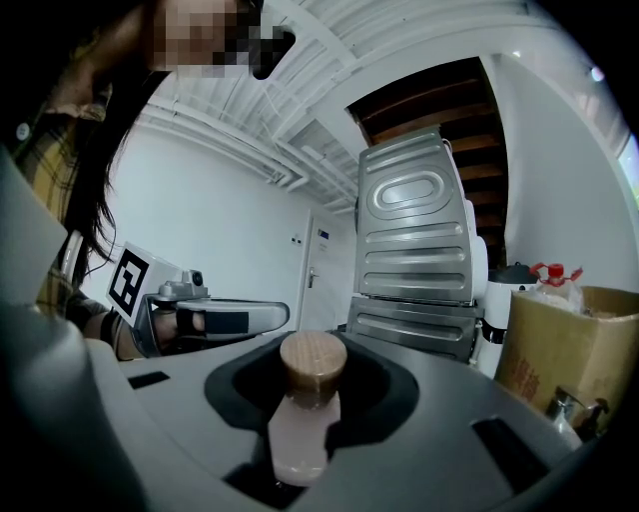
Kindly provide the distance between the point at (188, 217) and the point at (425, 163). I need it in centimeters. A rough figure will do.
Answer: 199 cm
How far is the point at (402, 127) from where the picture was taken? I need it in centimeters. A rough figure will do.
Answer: 101 cm
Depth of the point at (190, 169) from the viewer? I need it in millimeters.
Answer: 1238 mm
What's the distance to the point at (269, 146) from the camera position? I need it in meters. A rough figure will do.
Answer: 1.48 m
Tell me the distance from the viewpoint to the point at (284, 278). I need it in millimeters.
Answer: 2057 mm
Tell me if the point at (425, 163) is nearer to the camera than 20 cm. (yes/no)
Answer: no
